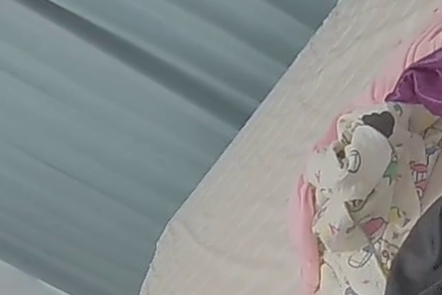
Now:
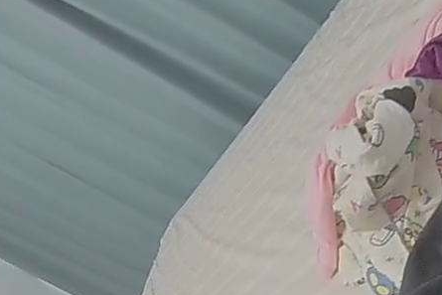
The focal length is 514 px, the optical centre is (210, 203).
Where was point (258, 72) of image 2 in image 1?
[253, 76]
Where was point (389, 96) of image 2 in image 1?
[368, 122]
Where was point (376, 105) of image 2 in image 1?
[355, 130]
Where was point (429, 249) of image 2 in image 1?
[401, 273]
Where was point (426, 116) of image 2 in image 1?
[405, 140]
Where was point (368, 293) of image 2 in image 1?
out of view
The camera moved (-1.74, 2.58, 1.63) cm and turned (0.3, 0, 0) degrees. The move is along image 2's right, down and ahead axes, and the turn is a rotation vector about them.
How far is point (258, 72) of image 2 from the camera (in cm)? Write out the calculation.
Match in image 1: (253, 76)
Lens distortion: small
Corrected for the turn = (253, 76) rotated by (-0.3, 0, 0) degrees = (253, 79)
Parallax in y = 79 - 72 = 7 px, too small to triangulate
Estimated depth ≈ 187.1 cm
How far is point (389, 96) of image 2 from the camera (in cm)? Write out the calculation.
Match in image 1: (368, 122)
Lens distortion: too large to triangulate
Estimated depth ≈ 48.1 cm
